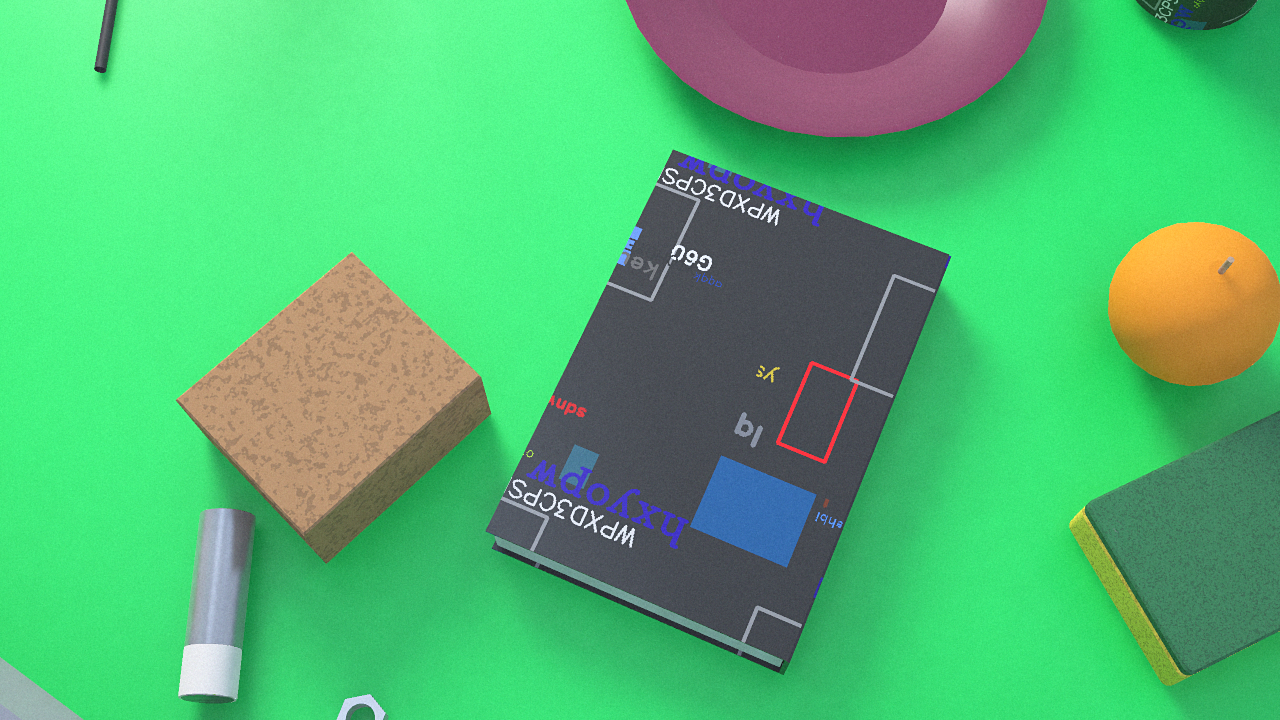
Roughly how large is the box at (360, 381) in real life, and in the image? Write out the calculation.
Physical size ≈ 8.7 cm
Edge pixels: (250, 482), (425, 323)
Apparent size = √((425 − 250)² + (482 − 323)²) = 236 px
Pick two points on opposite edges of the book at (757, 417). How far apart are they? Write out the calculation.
Physical size ≈ 12.1 cm
Edge pixels: (579, 340), (867, 465)
Apparent size = √((867 − 579)² + (465 − 340)²) = 314 px
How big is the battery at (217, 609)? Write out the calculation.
Physical size ≈ 7.1 cm
Edge pixels: (207, 702), (228, 509)
Apparent size = √((228 − 207)² + (702 − 509)²) = 194 px
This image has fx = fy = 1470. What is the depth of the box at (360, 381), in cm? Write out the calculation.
Depth = focal length × physical size / apparent size = 1470 × 8.7 / 236 = 54.2 cm
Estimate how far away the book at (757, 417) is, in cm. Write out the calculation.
Depth = focal length × physical size / apparent size = 1470 × 12.1 / 314 = 56.6 cm
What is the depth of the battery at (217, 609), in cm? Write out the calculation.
Depth = focal length × physical size / apparent size = 1470 × 7.1 / 194 = 53.8 cm
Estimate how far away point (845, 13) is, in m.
0.662
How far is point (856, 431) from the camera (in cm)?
56.4
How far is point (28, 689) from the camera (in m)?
0.519
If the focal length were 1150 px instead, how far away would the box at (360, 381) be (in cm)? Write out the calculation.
Depth = focal length × physical size / apparent size = 1150 × 8.7 / 236 = 42.4 cm
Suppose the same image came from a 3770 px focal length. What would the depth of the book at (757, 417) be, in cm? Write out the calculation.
Depth = focal length × physical size / apparent size = 3770 × 12.1 / 314 = 145.3 cm
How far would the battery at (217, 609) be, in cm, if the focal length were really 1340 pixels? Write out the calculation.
Depth = focal length × physical size / apparent size = 1340 × 7.1 / 194 = 49.0 cm
